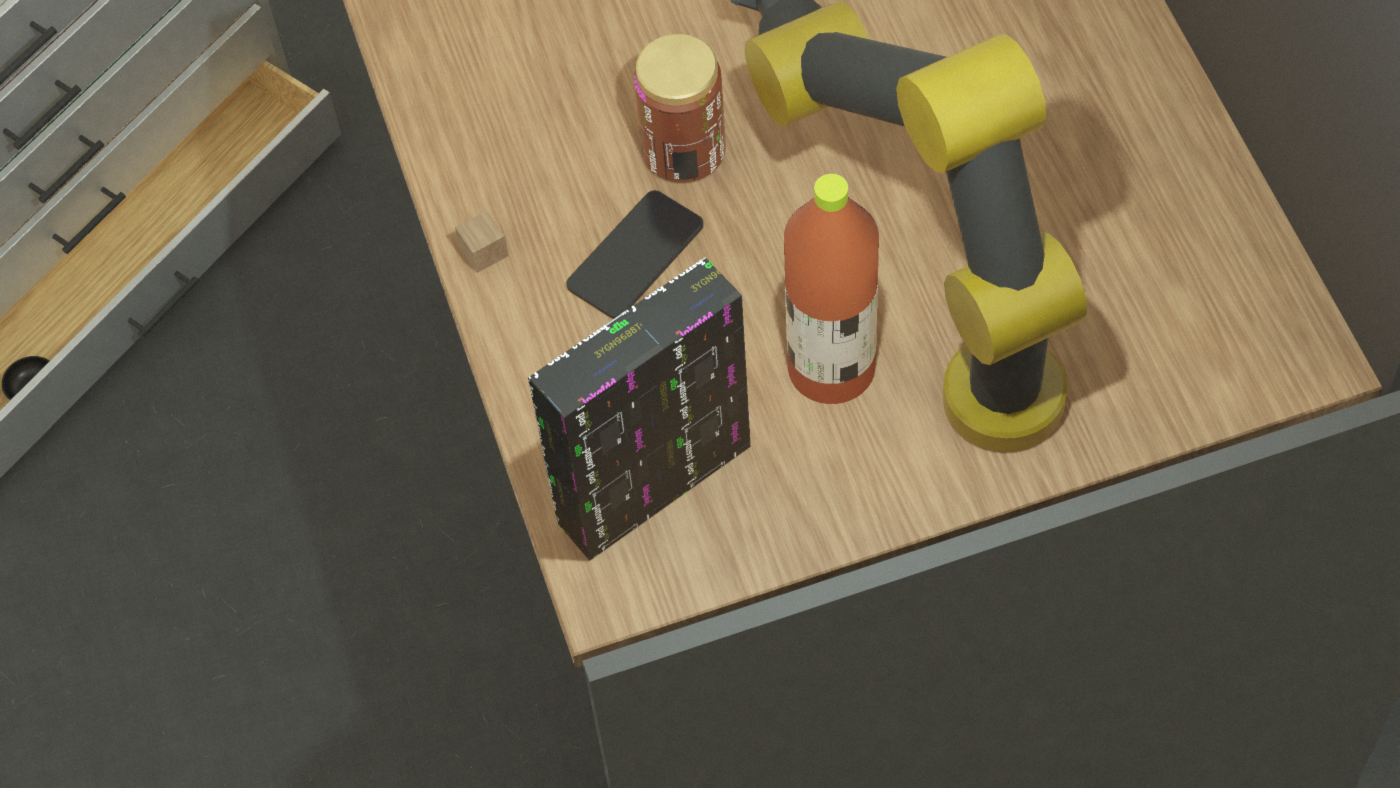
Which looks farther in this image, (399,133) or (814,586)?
(399,133)

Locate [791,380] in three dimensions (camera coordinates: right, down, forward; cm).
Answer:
(9.1, -1.3, 255.5)

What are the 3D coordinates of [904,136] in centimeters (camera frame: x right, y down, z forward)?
(21.6, -27.2, 270.4)

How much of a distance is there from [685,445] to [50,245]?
144.4 centimetres

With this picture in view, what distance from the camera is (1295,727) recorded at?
2775 mm

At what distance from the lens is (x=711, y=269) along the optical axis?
229.8cm

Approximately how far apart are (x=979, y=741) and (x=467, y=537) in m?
1.162

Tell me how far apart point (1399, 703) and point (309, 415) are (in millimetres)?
1523

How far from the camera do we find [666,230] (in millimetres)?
2647

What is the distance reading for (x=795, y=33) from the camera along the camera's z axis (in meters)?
2.451

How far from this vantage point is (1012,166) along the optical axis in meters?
2.267

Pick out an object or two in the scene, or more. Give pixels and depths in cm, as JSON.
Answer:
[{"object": "jar", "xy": [680, 108], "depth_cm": 257.4}, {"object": "bottle", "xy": [831, 294], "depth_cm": 236.9}]

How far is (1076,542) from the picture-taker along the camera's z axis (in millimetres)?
2174

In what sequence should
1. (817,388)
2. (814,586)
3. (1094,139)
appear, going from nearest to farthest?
1. (814,586)
2. (817,388)
3. (1094,139)

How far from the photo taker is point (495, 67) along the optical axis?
277.5 centimetres

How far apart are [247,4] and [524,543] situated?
2.850ft

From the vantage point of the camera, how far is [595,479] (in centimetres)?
235.1
